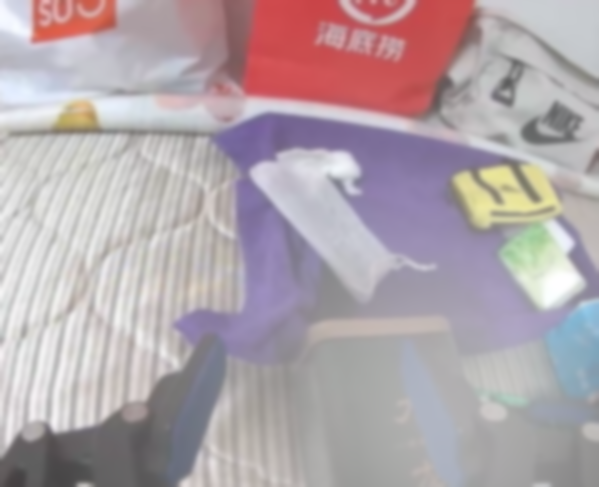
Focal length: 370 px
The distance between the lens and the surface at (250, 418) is 19 centimetres.
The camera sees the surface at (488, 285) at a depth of 28 centimetres.
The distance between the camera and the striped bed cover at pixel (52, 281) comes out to 21 centimetres.
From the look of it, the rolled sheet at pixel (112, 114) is 28 centimetres from the camera.
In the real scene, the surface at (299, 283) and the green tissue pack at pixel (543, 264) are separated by 22 centimetres, point to point.
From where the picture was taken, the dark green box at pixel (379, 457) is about 13 centimetres away.
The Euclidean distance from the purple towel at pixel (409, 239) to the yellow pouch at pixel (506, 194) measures 11 centimetres.
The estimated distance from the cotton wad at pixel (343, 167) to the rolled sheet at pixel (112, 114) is 21 centimetres.
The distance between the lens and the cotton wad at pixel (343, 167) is 31 centimetres.
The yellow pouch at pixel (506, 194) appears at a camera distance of 30 centimetres.
